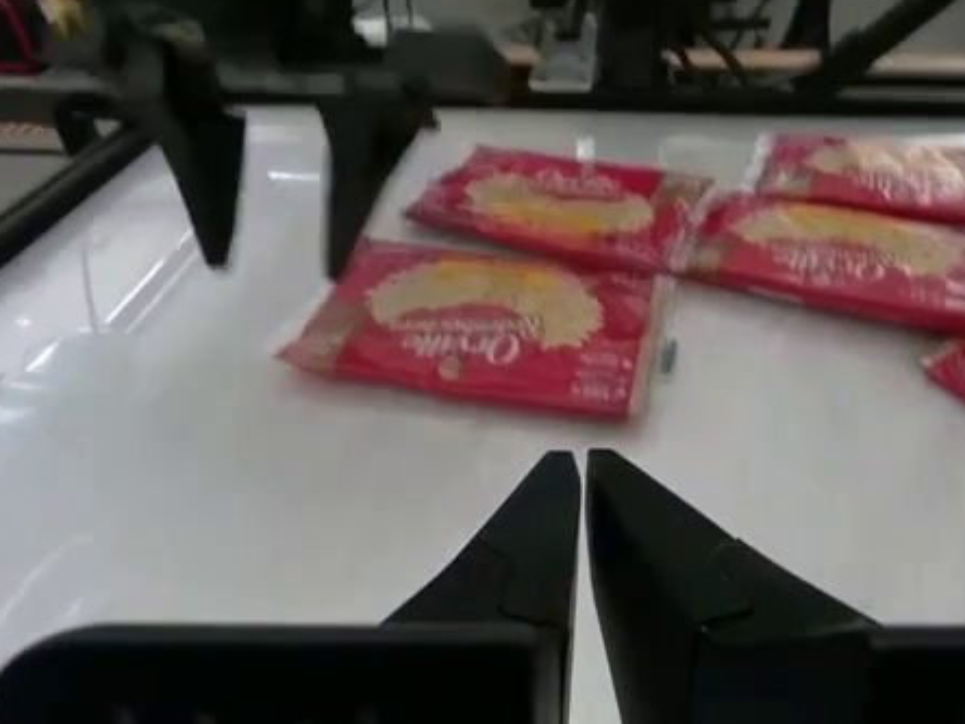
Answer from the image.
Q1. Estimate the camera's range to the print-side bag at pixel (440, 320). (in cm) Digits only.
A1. 32.9

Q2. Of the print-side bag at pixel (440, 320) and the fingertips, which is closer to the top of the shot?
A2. the print-side bag at pixel (440, 320)

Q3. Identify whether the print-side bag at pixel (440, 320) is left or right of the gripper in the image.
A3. left

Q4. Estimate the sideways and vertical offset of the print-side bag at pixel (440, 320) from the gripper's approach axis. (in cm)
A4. left by 4.6, down by 3.5

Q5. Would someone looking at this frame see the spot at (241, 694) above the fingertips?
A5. no

